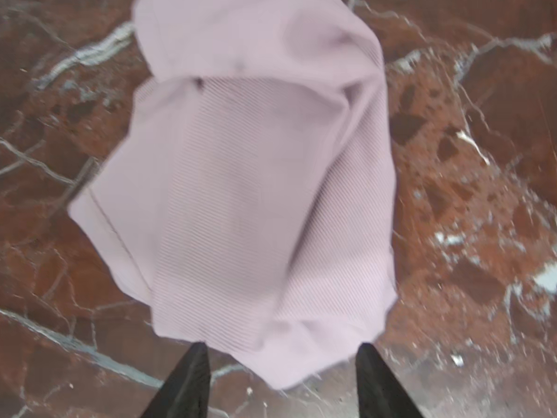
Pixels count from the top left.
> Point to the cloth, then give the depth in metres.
x=256, y=147, 0.17 metres
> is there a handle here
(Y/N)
N
